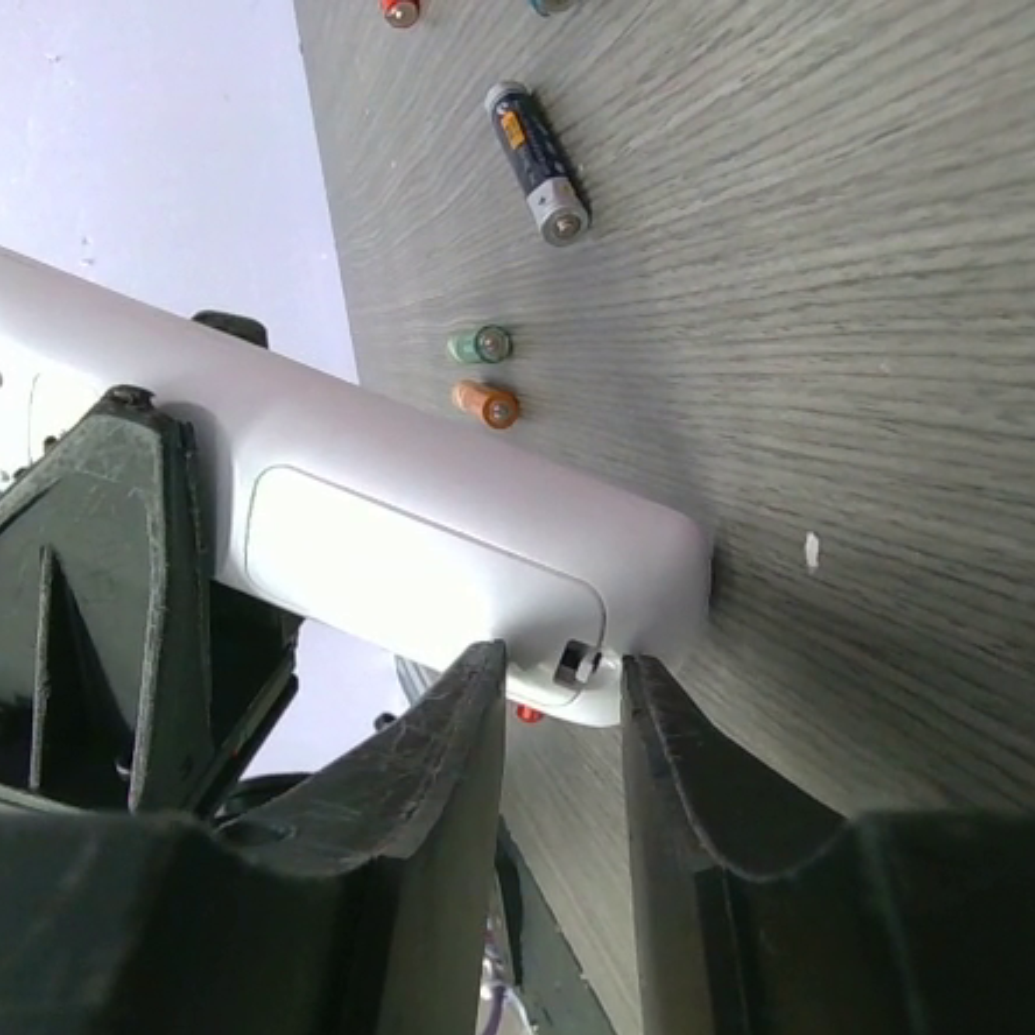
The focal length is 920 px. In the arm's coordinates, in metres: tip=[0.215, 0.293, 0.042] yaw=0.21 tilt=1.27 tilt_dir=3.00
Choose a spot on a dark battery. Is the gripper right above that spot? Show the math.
Dark battery: pixel (539, 162)
Going straight down, the gripper lands at: (559, 668)
Error right in the picture ≈ -0.071 m
Error up in the picture ≈ 0.067 m
Picture right, in the arm's axes = (cos(yaw), sin(yaw)) = (cos(0.21), sin(0.21)) = (0.978, 0.208)
Picture up, in the arm's axes = (-sin(yaw), cos(yaw)) = (-0.208, 0.978)
Move = error right × picture right + error up × picture up = -0.071 × (0.978, 0.208) + 0.067 × (-0.208, 0.978) = (-0.083, 0.051) m
New position = tip + move = (0.215, 0.293) + (-0.083, 0.051) = (0.132, 0.344) m
Length of the move = √((-0.083)² + 0.051²) = 0.097 m
Lined up (within 0.02 m)? 0.097 ≥ 0.02, so no
